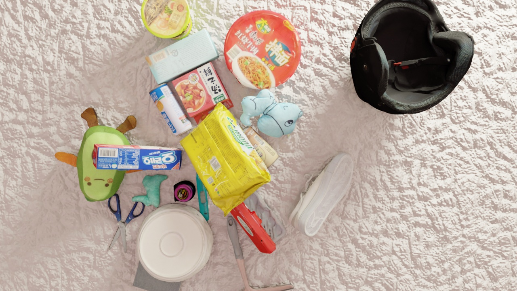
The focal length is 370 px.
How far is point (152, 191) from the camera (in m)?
0.981
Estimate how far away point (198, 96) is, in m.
0.939
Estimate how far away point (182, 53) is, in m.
0.920
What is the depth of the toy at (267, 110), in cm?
95.4
